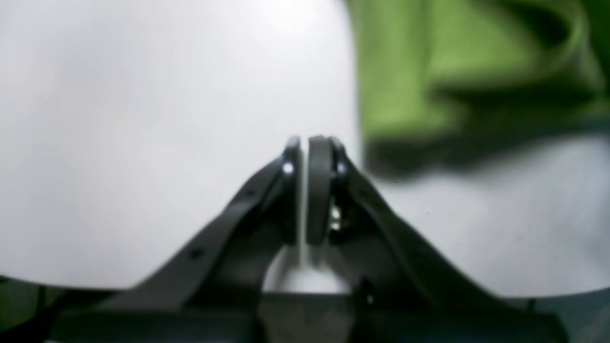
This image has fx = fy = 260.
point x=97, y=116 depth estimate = 13.1 cm
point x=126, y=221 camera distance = 13.7 cm
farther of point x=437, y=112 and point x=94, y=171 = point x=94, y=171
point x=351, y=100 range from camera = 12.5 cm
